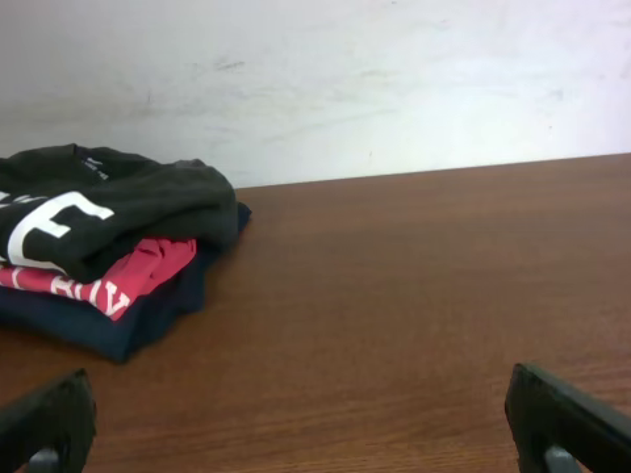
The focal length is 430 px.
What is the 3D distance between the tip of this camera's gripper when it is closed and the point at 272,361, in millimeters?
244

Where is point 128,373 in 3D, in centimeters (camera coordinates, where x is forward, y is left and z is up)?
(32.4, 14.5, -10.6)

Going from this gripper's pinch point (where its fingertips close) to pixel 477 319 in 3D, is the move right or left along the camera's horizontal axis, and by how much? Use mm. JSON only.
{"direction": "right", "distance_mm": 139}

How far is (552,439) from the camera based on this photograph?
81 mm

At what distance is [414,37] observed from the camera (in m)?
0.547

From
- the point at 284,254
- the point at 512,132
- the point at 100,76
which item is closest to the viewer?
the point at 284,254

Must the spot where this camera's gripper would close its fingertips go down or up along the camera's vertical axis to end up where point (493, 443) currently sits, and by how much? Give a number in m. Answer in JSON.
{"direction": "down", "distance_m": 0.093}

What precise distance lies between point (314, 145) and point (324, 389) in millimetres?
380

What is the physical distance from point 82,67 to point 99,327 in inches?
14.57

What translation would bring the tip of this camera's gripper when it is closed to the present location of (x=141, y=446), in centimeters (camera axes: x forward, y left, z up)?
(17.6, 10.9, -10.2)

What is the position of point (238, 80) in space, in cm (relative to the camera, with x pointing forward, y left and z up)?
(54.9, 10.0, 20.1)

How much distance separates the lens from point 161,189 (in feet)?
1.245

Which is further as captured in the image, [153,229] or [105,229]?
[153,229]

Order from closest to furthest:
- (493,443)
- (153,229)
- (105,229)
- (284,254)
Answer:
(493,443) < (105,229) < (153,229) < (284,254)

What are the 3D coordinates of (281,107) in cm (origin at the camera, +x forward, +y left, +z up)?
(57.1, 4.6, 17.3)

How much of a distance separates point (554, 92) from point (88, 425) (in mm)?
680

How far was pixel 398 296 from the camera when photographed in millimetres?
391

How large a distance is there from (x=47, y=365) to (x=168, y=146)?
0.337m

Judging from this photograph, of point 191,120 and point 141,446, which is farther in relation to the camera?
point 191,120

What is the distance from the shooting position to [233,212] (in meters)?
0.435

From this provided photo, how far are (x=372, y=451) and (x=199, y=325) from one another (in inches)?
7.17

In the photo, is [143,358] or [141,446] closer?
[141,446]

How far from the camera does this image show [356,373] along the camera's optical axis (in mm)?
316

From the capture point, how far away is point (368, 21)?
0.532 metres

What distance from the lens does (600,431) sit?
0.068 m

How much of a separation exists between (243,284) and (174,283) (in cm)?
7.1

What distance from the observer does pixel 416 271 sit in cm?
42.2
